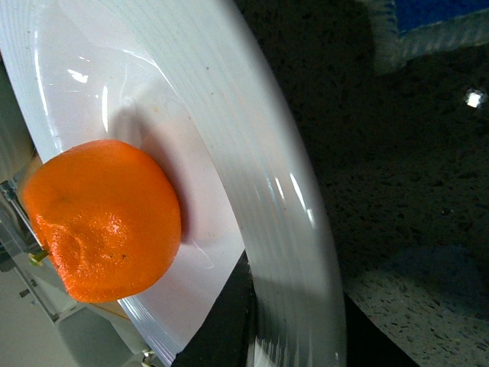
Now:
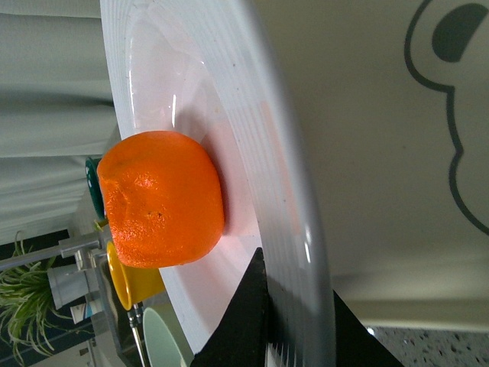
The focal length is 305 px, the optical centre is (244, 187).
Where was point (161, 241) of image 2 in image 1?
moved
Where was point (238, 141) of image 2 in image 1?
moved
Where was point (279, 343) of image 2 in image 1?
on the gripper
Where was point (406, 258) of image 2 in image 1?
out of view
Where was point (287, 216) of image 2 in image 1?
moved
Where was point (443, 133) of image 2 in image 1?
out of view
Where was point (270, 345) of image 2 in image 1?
on the gripper
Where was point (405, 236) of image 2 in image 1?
out of view
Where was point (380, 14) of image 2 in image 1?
out of view
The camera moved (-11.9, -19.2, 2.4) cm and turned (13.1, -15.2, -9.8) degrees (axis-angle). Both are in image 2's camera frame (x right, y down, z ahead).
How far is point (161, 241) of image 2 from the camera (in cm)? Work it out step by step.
In image 1: it moved, so can't triangulate
Depth by eye ~ 14.1 cm
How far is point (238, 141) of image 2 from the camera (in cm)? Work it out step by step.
In image 1: it moved, so can't triangulate
Depth by eye ~ 7.1 cm
